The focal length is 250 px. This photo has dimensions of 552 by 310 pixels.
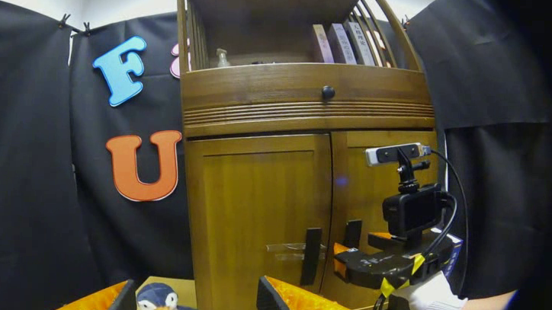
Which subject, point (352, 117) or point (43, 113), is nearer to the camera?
point (352, 117)

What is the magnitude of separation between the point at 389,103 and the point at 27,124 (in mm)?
1072

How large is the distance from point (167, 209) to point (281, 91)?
0.673m

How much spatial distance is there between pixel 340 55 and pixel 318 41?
3.29 inches

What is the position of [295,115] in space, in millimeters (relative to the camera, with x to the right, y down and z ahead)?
(39, -83, 453)

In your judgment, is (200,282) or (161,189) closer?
(200,282)

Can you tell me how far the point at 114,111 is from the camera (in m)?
0.812

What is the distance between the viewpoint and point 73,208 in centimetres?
67.7

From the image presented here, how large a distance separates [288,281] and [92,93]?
105.4 centimetres

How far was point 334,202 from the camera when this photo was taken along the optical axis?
46.3 centimetres

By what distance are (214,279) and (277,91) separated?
1.495ft

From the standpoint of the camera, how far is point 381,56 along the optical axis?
646 millimetres

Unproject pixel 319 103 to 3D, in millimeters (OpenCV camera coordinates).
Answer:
(88, -110, 458)

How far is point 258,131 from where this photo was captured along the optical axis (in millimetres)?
444

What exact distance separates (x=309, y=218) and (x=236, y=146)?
0.684ft

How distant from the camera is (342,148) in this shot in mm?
464

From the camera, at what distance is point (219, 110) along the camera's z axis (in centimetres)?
43.5

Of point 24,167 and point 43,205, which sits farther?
point 43,205

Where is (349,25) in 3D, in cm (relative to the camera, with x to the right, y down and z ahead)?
(28.6, -48.5, 69.3)

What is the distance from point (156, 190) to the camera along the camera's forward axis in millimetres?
826

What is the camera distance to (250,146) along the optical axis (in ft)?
1.453
